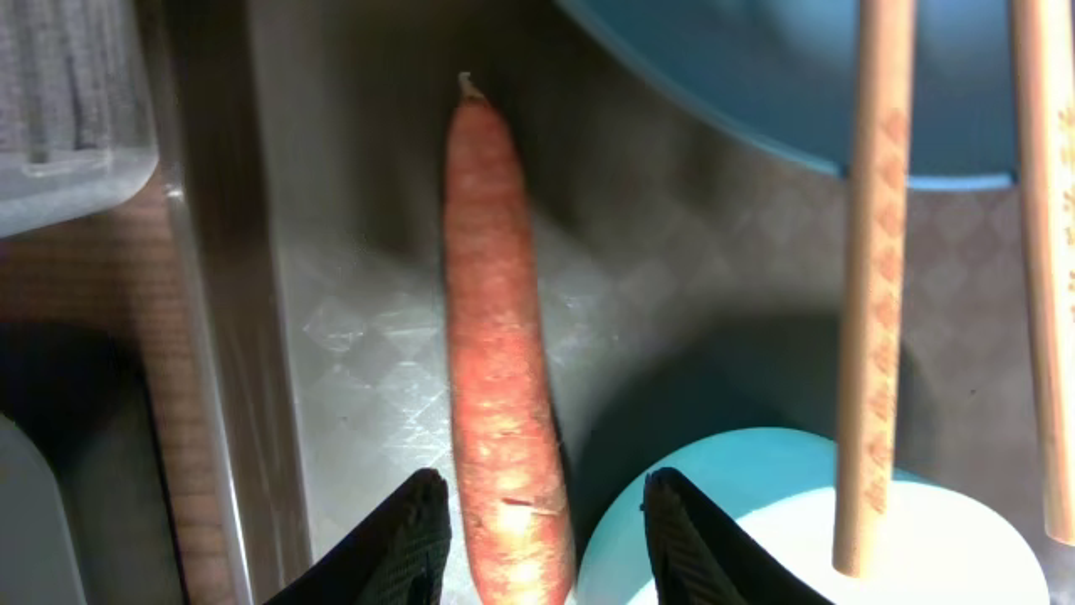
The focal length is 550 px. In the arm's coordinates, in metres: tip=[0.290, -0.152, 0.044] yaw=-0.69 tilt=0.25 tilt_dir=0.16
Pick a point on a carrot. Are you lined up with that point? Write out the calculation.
Carrot: at (509, 473)
Spot straight below the gripper: (516, 420)
Error right in the picture ≈ -0.001 m
Error up in the picture ≈ -0.013 m
Picture right, in the arm's axes = (cos(yaw), sin(yaw)) = (cos(-0.69), sin(-0.69)) = (0.771, -0.637)
Picture up, in the arm's axes = (-sin(yaw), cos(yaw)) = (0.637, 0.771)
Move = error right × picture right + error up × picture up = -0.001 × (0.771, -0.637) + (-0.013) × (0.637, 0.771) = (-0.009, -0.009) m
Target = tip + move = (0.290, -0.152) + (-0.009, -0.009) = (0.281, -0.161) m
Length of the move = √((-0.009)² + (-0.009)²) = 0.013 m
Lined up (within 0.02 m)? 0.013 < 0.02, so yes
